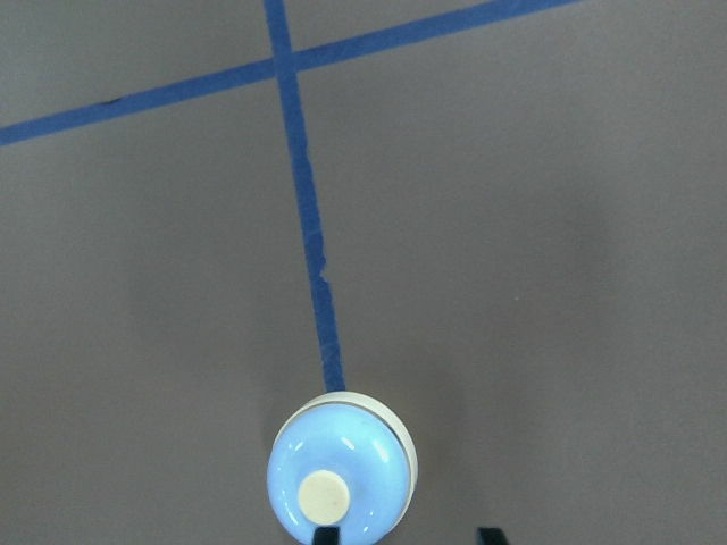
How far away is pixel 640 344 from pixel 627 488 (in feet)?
0.193

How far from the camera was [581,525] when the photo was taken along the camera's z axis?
0.703 feet

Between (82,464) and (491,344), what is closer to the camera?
(491,344)

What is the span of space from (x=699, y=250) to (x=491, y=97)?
10.5 centimetres

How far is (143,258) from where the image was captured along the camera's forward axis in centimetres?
24.9

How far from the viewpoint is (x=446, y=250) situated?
0.740 feet

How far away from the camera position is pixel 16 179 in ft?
0.855

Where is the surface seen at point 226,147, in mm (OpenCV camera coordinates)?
(-63, -57, 242)

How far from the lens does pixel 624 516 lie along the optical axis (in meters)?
0.212

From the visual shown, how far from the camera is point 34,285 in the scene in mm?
258

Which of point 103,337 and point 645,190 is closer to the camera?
point 645,190

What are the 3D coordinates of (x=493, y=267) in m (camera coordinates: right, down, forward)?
(0.055, -0.001, 0.222)

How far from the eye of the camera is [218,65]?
0.243 metres

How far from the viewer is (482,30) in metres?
0.224

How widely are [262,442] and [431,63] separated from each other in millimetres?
184

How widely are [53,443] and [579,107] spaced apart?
0.288 metres

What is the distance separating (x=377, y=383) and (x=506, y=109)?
130 millimetres

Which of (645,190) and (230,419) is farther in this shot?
(230,419)

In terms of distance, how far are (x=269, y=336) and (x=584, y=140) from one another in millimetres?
160

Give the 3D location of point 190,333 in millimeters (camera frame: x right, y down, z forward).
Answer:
(-81, 29, 244)

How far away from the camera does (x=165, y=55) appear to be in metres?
0.248
